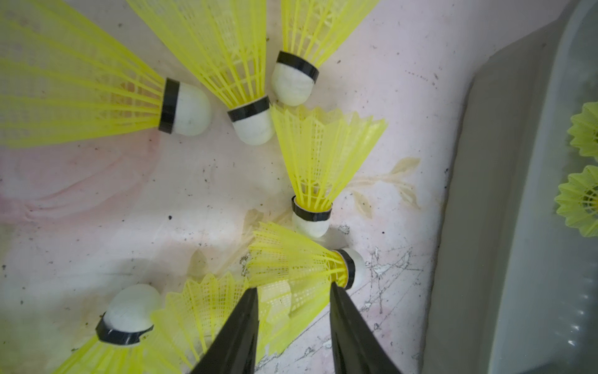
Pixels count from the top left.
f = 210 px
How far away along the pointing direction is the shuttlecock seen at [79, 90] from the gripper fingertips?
3 centimetres
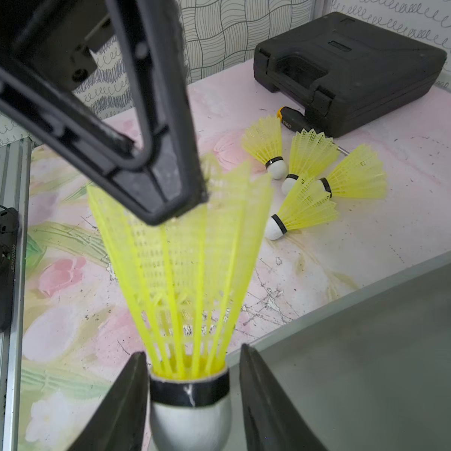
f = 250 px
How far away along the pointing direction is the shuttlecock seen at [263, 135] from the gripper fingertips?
31 centimetres
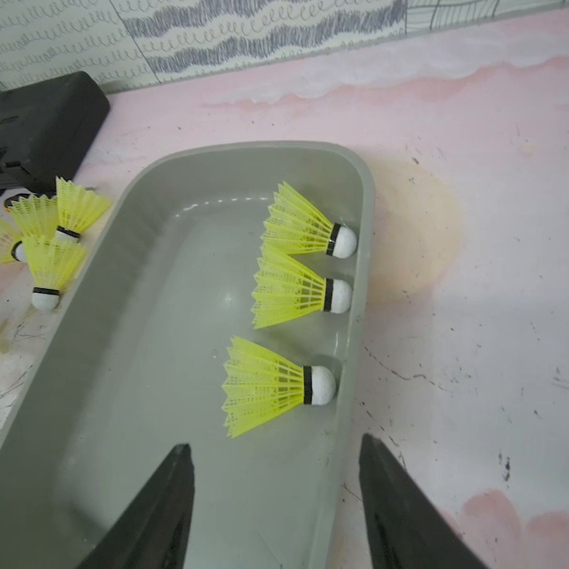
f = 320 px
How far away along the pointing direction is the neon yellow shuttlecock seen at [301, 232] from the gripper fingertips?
19 centimetres
